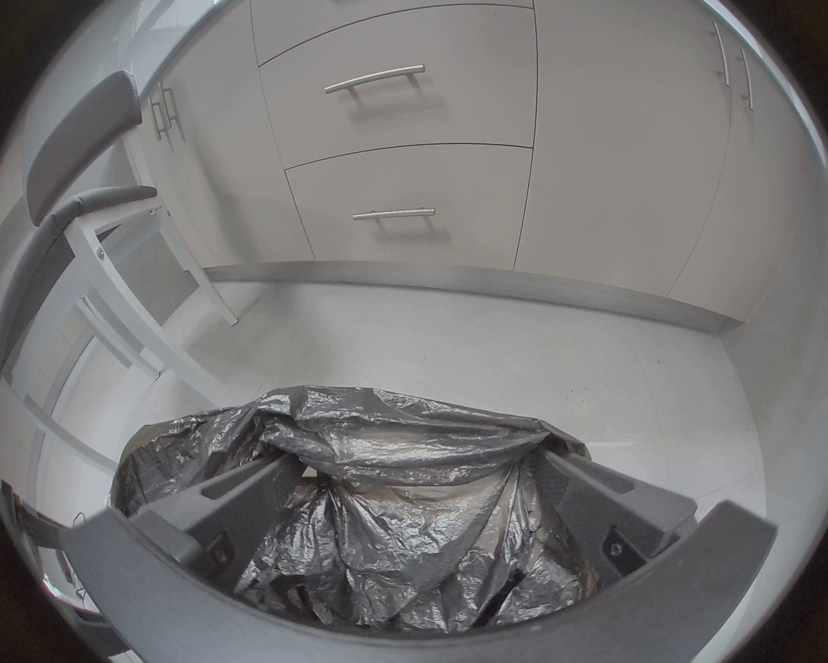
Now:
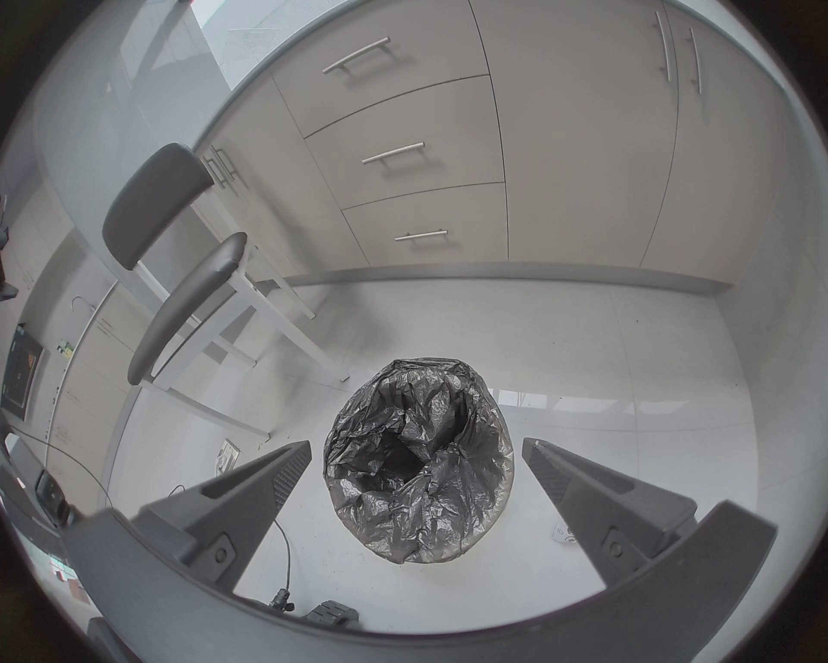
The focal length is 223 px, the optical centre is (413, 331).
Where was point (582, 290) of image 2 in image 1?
[594, 319]
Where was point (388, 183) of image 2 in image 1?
[357, 129]
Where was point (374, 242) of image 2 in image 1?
[323, 222]
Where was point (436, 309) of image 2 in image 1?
[402, 329]
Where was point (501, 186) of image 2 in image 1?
[526, 153]
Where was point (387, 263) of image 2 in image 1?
[339, 257]
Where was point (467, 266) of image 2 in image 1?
[450, 274]
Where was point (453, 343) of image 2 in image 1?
[426, 384]
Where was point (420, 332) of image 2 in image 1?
[376, 361]
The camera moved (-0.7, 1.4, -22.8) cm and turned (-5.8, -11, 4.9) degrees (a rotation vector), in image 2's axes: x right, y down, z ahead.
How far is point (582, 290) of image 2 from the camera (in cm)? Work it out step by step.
Match in image 1: (594, 319)
Lens distortion: too large to triangulate
Depth: about 58.1 cm
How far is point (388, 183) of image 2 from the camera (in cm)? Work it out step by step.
Match in image 1: (357, 129)
Lens distortion: too large to triangulate
Depth: about 49.0 cm
